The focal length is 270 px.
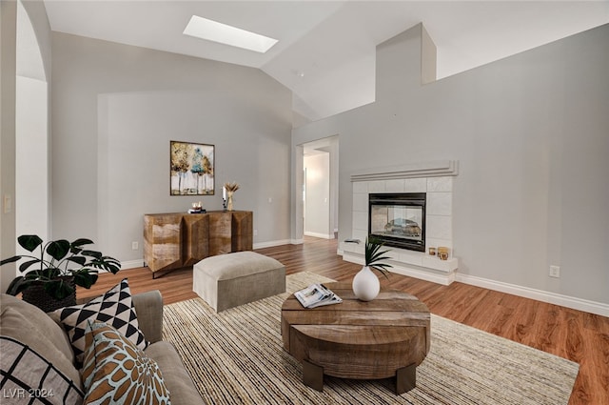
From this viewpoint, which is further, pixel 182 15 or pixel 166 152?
pixel 166 152

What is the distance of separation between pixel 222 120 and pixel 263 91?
121cm

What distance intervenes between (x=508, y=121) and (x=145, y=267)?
5.39m

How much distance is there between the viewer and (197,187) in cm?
488

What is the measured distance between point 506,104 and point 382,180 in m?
1.83

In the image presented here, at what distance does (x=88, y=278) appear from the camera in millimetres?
1528

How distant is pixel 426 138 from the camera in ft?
12.7

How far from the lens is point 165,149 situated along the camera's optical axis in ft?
14.8

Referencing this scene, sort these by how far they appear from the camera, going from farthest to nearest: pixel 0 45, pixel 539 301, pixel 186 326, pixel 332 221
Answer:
pixel 332 221
pixel 539 301
pixel 186 326
pixel 0 45

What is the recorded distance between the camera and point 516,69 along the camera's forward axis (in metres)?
3.10

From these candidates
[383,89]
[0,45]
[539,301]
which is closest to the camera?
[0,45]

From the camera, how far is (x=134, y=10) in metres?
3.52

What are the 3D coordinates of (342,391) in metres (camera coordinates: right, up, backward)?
(0.22, -1.11, -1.60)

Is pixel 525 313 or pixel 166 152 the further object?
pixel 166 152

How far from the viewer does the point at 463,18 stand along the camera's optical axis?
3.59 metres

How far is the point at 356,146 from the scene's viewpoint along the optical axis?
4.84m

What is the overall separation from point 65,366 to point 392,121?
442 centimetres

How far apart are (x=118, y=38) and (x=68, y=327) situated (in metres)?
4.49

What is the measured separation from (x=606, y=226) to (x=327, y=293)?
2797 mm

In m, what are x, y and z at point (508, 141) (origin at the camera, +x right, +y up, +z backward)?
(2.39, 0.71, -3.17)

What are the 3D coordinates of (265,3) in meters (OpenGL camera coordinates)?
(-0.52, 2.67, -3.63)

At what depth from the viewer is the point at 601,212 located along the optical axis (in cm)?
260

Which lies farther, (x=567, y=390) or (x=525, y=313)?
(x=525, y=313)
